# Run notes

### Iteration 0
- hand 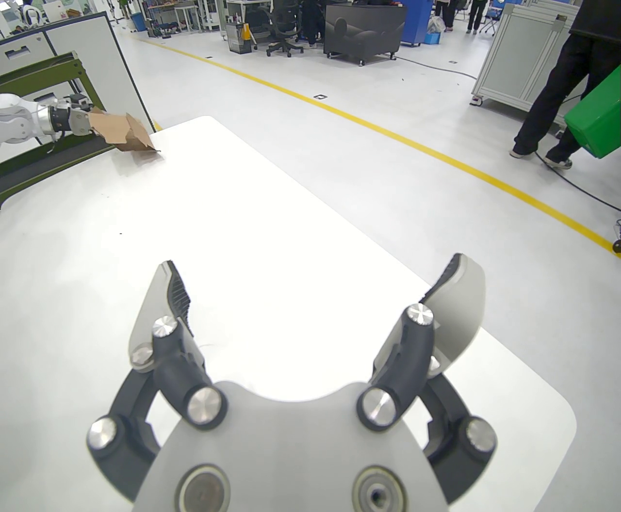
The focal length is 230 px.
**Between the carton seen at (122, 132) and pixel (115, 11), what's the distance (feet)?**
14.3 ft

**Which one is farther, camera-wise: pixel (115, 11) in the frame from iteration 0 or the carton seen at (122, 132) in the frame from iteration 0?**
pixel (115, 11) in the frame from iteration 0


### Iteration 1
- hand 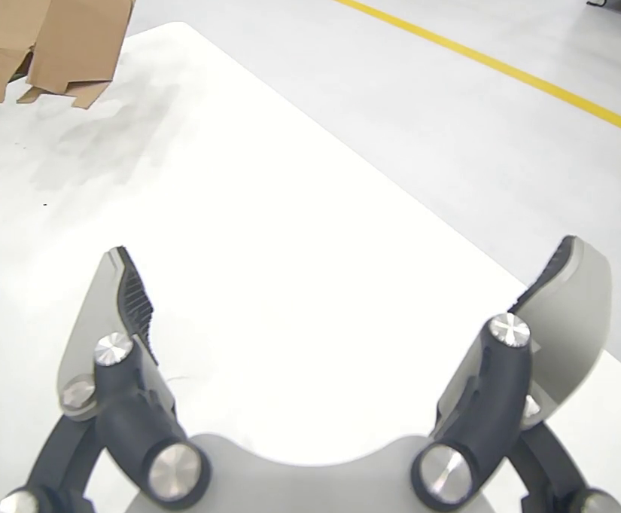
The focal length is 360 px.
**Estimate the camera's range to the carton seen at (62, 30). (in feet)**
1.2 ft

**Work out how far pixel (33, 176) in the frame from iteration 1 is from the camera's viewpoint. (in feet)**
1.5 ft

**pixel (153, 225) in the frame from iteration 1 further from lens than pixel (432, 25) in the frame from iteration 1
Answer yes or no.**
no

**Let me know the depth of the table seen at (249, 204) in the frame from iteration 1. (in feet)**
1.3 ft

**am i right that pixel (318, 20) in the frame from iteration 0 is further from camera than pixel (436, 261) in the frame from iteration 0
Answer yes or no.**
yes

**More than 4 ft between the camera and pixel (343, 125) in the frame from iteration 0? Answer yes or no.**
yes

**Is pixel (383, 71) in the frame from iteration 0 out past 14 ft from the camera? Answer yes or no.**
no

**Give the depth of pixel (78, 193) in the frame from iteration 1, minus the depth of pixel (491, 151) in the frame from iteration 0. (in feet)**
-4.3 ft

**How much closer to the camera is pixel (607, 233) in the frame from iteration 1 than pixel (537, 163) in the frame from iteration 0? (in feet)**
1.9 ft

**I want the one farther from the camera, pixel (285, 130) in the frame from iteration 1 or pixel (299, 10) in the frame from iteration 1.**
pixel (299, 10) in the frame from iteration 1

